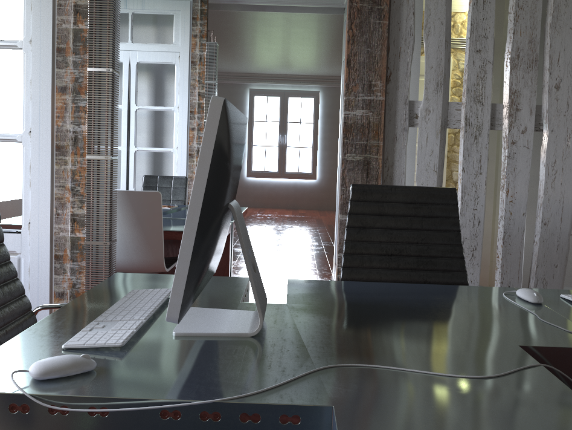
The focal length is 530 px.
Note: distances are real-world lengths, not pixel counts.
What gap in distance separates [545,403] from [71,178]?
7.20ft

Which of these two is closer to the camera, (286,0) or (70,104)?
(70,104)

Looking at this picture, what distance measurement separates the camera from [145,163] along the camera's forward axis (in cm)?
596

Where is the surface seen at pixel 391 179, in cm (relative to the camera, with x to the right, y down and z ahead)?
(47, -16, 241)

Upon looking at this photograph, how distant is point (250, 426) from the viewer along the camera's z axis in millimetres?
840

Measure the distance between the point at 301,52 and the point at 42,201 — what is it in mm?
7443

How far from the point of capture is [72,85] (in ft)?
8.00

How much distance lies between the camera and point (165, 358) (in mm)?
1001

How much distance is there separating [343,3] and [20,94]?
401 cm

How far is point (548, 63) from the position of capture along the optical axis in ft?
7.70

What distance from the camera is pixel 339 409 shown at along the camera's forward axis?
822mm

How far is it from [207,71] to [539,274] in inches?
158

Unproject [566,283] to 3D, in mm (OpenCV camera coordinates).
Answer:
(2086, 506, 3986)

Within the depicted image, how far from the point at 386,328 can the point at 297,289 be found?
0.39m

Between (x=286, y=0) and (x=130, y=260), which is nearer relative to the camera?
(x=130, y=260)

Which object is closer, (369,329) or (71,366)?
(71,366)

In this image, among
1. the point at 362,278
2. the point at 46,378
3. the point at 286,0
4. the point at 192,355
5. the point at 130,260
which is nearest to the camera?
the point at 46,378

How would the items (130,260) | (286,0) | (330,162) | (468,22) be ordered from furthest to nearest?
(330,162) > (286,0) > (130,260) > (468,22)

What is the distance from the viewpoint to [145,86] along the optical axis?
5.87 m

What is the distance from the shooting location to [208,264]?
1073mm

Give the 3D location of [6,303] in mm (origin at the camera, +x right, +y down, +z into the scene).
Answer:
(-732, 231, 1419)

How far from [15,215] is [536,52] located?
251 cm

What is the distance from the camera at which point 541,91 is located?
374cm
